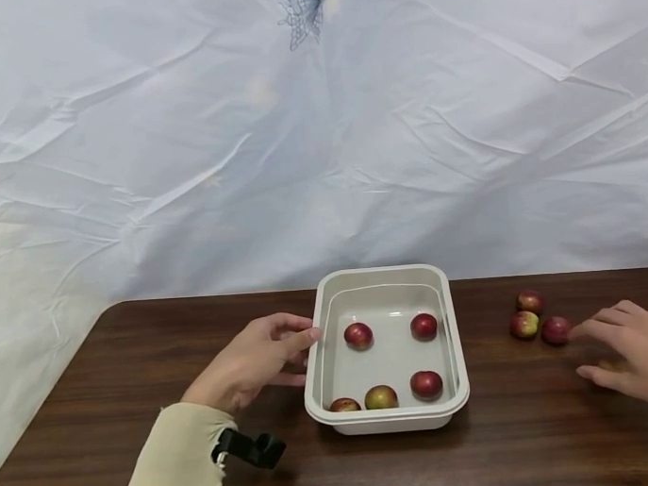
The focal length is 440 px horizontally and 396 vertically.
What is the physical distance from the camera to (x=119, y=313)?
714 millimetres

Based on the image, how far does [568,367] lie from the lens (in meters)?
0.472

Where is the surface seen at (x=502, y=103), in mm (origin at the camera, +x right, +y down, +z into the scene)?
(168, -147, 399)

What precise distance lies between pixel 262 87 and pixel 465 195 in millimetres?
244

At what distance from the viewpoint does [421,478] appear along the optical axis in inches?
16.07

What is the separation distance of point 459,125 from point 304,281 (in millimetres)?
332

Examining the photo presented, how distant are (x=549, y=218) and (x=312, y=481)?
0.431 metres

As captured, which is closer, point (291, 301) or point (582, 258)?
point (582, 258)

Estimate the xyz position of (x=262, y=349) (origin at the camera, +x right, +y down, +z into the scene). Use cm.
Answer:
(-5.7, 11.1, 42.1)

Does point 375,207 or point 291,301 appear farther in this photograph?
point 291,301

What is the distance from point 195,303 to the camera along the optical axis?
0.732 meters

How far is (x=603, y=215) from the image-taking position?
49.8cm

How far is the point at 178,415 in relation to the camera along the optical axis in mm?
371

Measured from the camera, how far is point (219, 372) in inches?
15.74

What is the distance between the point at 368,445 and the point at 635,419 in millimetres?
284

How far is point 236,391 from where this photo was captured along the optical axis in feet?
1.303

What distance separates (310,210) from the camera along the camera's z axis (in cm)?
57.0

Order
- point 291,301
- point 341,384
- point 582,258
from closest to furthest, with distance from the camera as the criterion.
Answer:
point 341,384, point 582,258, point 291,301

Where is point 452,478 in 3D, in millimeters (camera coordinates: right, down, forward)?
(124, 257, 402)

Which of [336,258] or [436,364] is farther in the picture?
[336,258]

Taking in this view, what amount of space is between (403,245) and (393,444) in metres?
0.265

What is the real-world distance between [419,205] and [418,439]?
0.951 feet

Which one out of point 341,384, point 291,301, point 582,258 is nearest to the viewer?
point 341,384
